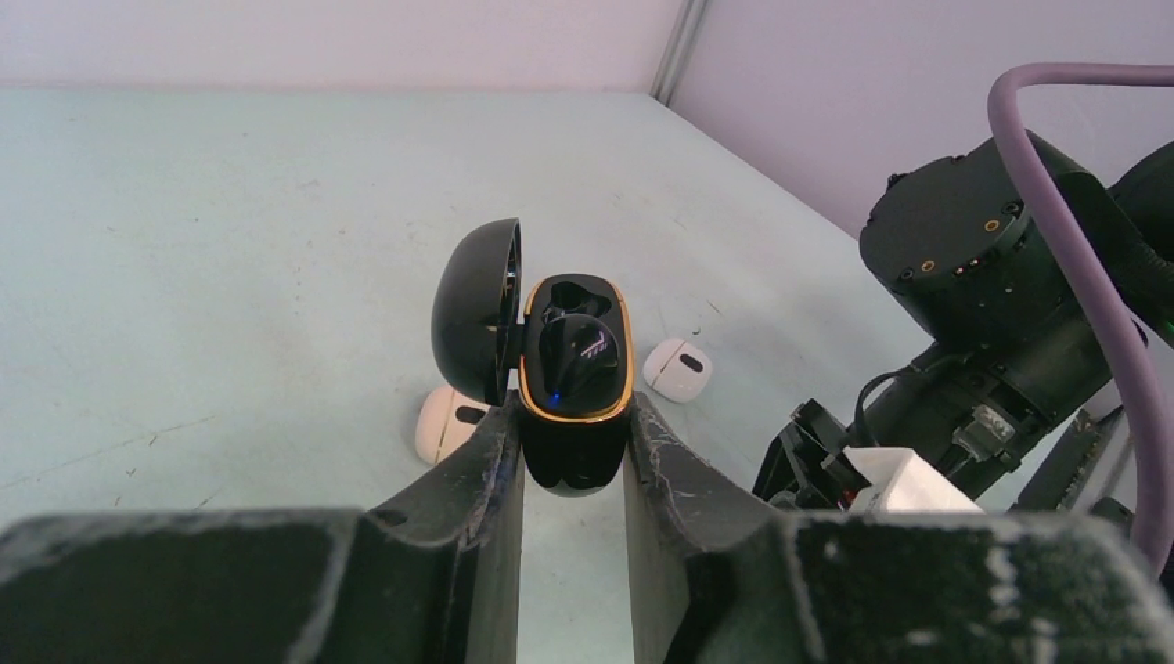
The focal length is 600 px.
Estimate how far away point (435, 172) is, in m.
0.570
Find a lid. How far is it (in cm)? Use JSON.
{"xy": [475, 305], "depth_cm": 10.8}
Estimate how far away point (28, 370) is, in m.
0.306
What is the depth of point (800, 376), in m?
0.498
